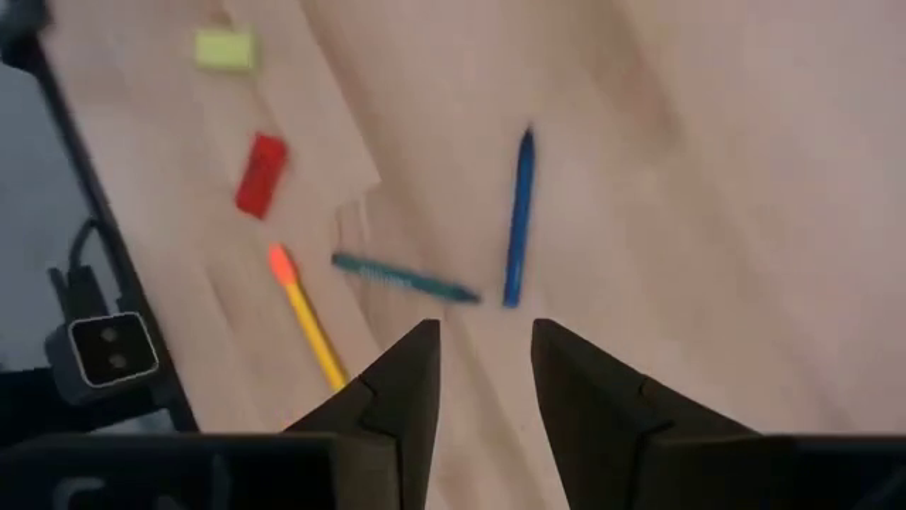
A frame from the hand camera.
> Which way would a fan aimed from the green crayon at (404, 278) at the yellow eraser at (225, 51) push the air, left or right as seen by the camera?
Left
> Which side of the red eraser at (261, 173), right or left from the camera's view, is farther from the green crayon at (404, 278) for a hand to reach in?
Left
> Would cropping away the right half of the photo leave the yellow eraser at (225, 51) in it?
Yes
